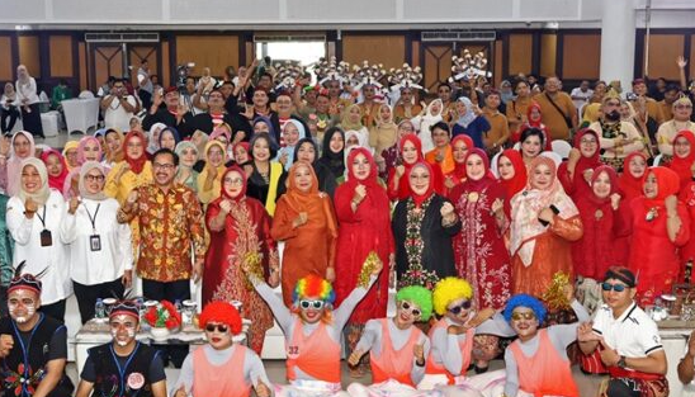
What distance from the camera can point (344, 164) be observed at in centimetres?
796

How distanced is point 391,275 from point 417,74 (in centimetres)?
832

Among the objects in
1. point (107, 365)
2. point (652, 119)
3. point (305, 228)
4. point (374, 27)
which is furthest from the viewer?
point (374, 27)

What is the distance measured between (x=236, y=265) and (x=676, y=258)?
313cm

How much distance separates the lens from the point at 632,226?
6.78m

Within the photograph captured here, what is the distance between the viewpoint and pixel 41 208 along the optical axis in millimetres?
6354

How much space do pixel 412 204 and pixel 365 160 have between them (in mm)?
449

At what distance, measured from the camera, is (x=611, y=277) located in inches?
219

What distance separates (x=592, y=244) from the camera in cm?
676

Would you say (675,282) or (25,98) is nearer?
(675,282)

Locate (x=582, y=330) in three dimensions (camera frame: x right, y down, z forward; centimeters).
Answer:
(135, 76, 547)

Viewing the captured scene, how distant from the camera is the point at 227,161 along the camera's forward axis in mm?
7866

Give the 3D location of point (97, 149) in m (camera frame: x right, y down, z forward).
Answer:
(-1.96, -0.39, 7.34)

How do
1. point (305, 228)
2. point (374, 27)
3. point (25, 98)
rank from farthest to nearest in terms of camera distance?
point (374, 27), point (25, 98), point (305, 228)

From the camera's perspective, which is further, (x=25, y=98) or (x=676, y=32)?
(x=676, y=32)

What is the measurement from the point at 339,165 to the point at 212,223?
168cm

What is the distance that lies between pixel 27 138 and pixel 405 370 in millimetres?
4045

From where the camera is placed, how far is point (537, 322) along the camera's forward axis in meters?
5.70

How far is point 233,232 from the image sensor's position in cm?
640

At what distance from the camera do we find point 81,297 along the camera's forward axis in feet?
21.2

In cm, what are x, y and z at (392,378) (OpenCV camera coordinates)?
(28, 113, 593)

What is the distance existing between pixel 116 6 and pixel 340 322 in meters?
14.1

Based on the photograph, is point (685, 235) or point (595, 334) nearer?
point (595, 334)
